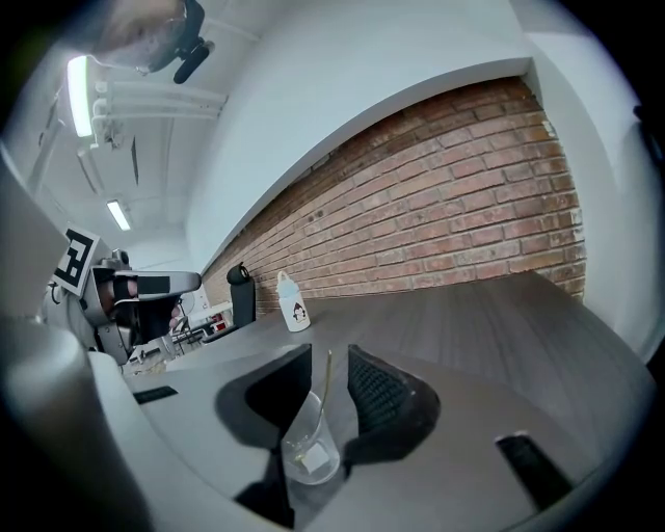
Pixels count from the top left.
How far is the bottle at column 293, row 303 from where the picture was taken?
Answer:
approximately 0.519 metres
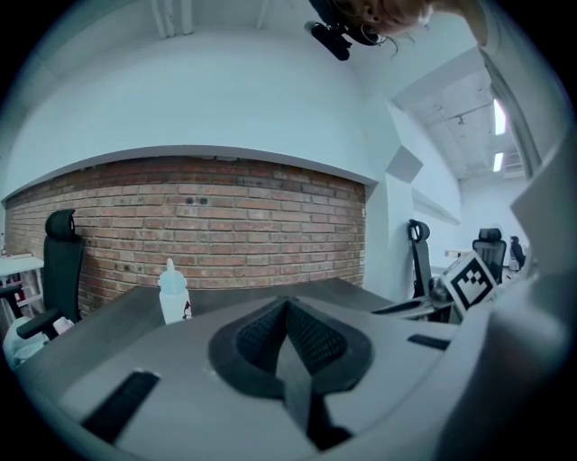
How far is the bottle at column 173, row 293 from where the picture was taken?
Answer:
approximately 0.276 metres
